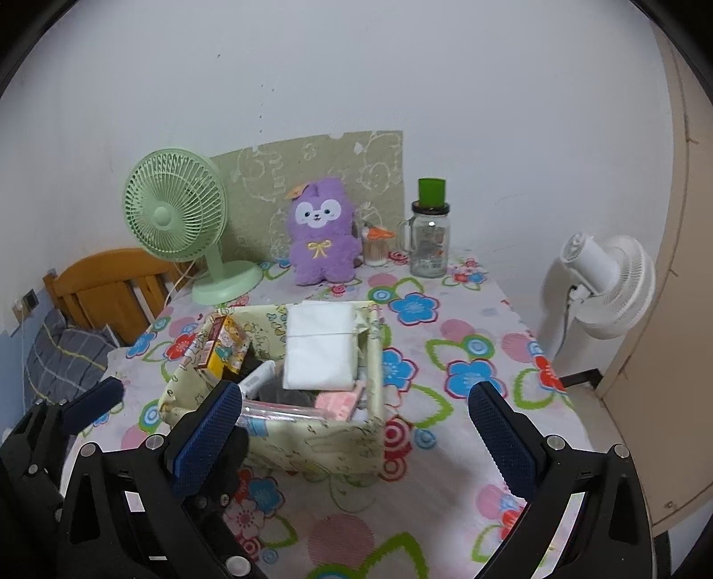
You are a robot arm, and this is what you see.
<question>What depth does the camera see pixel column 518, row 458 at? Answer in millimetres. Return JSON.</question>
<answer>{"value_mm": 64}</answer>
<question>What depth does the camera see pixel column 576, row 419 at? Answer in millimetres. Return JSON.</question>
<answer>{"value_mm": 226}</answer>
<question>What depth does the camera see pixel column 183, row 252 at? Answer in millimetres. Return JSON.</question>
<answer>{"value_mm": 417}</answer>
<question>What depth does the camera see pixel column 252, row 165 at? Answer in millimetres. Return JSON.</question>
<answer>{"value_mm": 527}</answer>
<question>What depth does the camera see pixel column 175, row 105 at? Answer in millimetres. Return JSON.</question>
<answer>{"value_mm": 415}</answer>
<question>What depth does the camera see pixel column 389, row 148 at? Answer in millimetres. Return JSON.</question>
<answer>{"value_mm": 510}</answer>
